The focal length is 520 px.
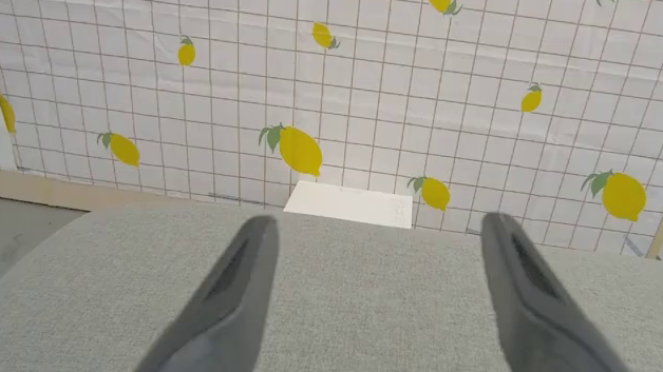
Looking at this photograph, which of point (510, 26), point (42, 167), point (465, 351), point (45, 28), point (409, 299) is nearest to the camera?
point (465, 351)

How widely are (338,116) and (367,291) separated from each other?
1.985 feet

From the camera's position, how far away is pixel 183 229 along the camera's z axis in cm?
44.0

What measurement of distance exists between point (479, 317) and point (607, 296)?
112 mm

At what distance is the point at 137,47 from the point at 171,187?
0.275 meters

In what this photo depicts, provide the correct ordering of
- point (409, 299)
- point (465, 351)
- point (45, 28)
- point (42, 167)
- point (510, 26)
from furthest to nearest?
point (42, 167) → point (45, 28) → point (510, 26) → point (409, 299) → point (465, 351)

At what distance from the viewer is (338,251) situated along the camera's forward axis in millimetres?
417

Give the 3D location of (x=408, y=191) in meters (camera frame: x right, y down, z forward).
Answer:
(0.142, 0.009, 0.979)

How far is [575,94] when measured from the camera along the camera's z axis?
853mm

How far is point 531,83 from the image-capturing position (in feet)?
2.815

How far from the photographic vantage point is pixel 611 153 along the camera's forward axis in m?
0.885

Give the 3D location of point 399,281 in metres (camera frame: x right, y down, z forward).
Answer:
(0.049, 0.070, 0.380)

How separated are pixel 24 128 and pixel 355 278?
926 millimetres

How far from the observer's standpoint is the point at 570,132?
883 millimetres

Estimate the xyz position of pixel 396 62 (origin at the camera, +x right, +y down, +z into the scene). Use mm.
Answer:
(108, -209, 877)

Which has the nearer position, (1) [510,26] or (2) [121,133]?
(1) [510,26]

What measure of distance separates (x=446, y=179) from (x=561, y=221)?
0.764 feet

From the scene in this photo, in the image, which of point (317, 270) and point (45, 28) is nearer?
point (317, 270)

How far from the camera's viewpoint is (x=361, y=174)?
3.213 feet

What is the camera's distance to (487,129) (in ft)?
2.962

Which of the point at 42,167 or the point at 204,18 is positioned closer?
the point at 204,18

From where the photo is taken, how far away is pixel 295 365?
29.9 cm

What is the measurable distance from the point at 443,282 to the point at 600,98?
63.3 cm
